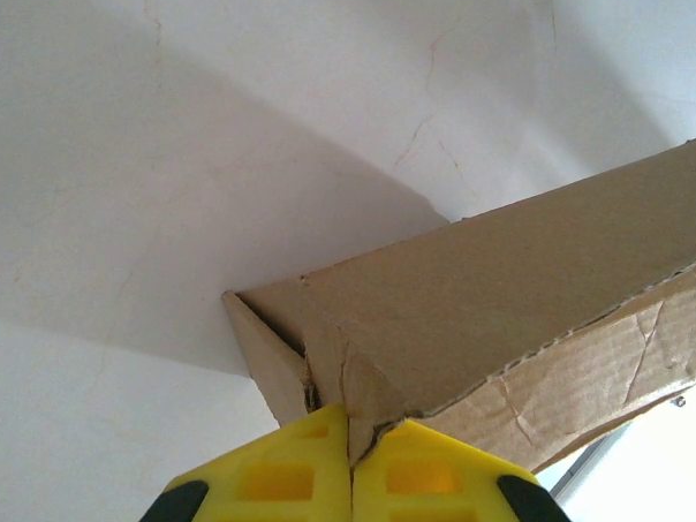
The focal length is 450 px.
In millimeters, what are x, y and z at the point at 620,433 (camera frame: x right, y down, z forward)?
(212, 134, 349)

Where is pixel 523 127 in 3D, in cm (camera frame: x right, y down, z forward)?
(12.1, -9.2, 31.3)

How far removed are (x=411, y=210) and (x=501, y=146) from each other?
8.3 cm

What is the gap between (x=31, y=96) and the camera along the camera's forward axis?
0.210m

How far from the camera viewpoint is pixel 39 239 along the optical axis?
0.212 metres

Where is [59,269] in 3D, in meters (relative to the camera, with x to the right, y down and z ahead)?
(-0.138, 0.004, 0.214)

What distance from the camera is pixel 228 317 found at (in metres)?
0.242

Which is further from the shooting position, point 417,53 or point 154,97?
point 417,53

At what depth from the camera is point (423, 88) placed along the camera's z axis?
0.284m

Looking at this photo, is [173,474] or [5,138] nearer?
[5,138]

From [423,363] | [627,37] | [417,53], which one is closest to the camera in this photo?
[423,363]

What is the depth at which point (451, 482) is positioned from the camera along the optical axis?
6.8cm

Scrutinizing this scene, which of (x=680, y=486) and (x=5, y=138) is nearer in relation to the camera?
(x=5, y=138)

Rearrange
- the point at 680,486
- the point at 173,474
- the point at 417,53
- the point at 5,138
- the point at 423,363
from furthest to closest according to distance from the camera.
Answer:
the point at 680,486 → the point at 417,53 → the point at 173,474 → the point at 5,138 → the point at 423,363

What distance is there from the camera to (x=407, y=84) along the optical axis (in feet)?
0.920

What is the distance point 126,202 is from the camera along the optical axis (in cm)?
22.5

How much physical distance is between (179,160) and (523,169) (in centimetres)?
22.4

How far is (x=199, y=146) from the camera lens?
0.237m

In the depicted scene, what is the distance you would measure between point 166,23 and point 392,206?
157mm

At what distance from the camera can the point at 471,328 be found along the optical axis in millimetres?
72

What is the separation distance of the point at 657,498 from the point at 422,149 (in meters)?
0.343

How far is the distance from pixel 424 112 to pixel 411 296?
22.9 centimetres

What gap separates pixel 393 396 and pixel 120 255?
20.2 cm
